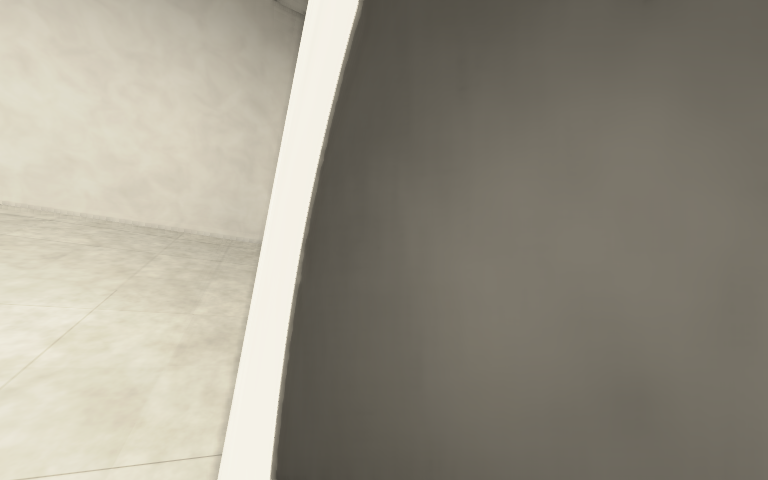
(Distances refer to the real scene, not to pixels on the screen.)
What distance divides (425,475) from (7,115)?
5178 millimetres

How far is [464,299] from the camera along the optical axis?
146 mm

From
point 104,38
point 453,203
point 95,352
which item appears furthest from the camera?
point 104,38

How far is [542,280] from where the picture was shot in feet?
0.36

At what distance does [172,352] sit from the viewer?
1.79 m

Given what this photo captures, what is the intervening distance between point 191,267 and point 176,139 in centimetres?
178.9

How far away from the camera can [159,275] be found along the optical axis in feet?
8.60

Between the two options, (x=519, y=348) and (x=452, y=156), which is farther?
(x=452, y=156)

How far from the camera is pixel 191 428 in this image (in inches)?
53.82

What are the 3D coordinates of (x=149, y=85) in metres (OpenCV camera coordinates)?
(-2.806, -1.849, 3.285)

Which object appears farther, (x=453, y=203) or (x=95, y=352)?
(x=95, y=352)

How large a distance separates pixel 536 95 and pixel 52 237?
4.29 m

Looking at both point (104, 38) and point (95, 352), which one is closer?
point (95, 352)

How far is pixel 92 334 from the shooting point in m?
1.75

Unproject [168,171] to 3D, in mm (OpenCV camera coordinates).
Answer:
(-2815, -895, 3586)

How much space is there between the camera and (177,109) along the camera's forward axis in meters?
3.44

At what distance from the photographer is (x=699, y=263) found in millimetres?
71

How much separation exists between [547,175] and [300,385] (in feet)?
1.65

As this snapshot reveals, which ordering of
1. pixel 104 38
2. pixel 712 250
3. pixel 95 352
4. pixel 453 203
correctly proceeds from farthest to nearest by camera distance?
pixel 104 38 > pixel 95 352 > pixel 453 203 > pixel 712 250

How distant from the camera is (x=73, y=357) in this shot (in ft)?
5.12

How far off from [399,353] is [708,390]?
154mm

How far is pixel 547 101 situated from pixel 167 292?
3048 millimetres

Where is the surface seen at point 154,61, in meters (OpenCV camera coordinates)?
(-2.708, -2.107, 3.240)
